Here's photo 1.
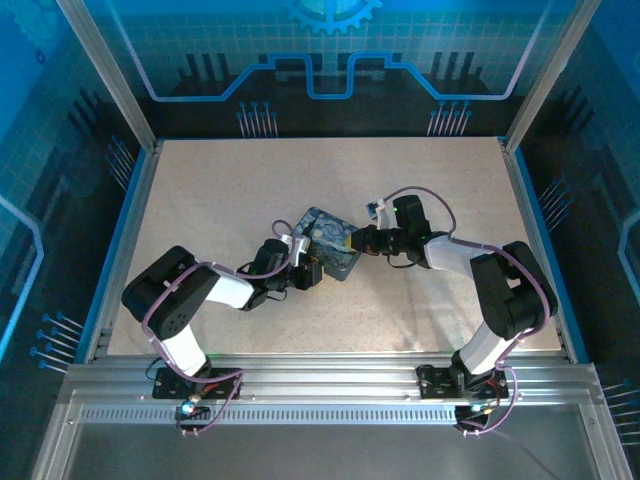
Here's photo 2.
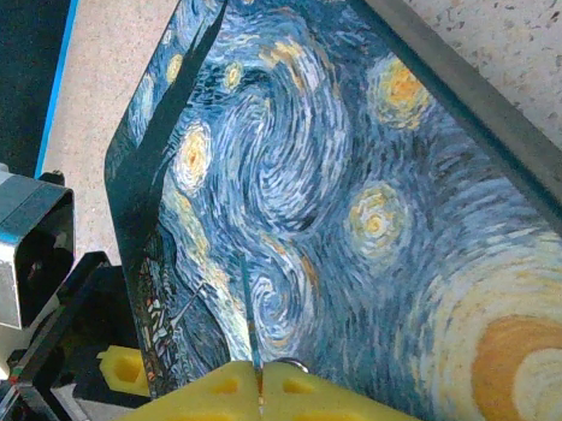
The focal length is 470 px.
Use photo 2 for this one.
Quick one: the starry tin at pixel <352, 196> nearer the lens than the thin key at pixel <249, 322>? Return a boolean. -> true
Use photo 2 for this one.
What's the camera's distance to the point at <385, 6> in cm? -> 11.2 centimetres
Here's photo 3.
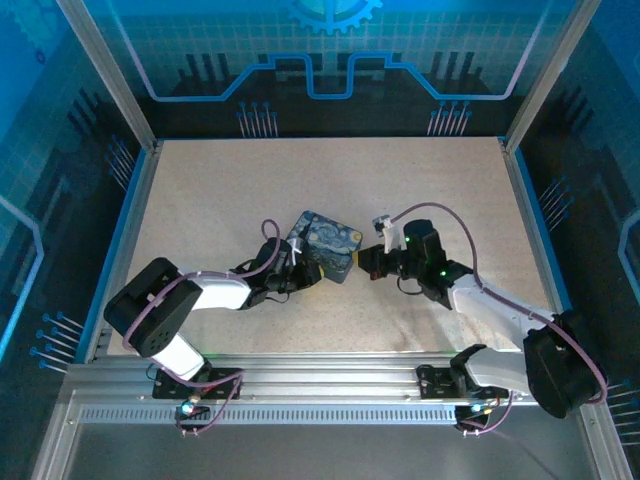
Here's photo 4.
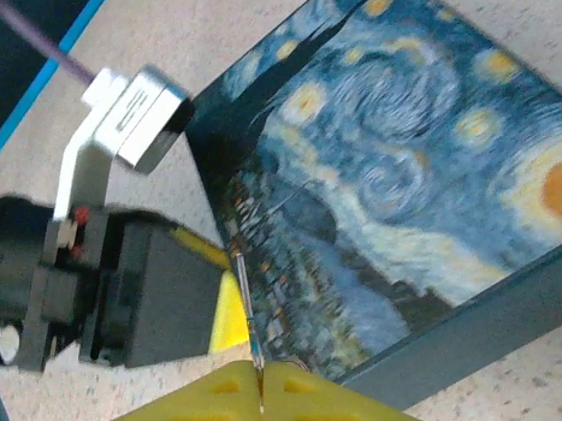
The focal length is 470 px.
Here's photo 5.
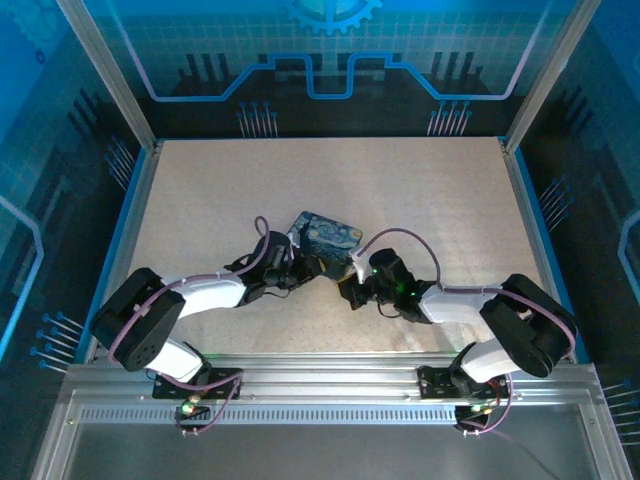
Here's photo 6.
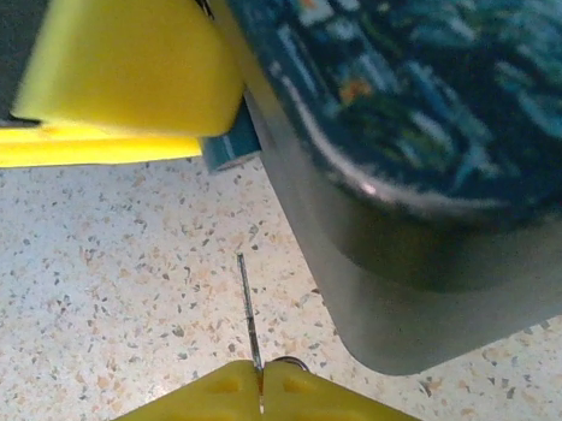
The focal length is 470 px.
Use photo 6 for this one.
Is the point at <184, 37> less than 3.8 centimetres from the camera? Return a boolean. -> false
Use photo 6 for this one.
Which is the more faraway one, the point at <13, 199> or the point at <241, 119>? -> the point at <13, 199>
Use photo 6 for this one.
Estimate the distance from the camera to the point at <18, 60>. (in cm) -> 6.4 centimetres
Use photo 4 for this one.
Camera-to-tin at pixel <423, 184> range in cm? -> 16.1 centimetres
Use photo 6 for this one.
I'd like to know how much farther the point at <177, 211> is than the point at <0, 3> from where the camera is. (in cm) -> 11.1 centimetres
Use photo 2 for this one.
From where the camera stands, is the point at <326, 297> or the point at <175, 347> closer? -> the point at <326, 297>
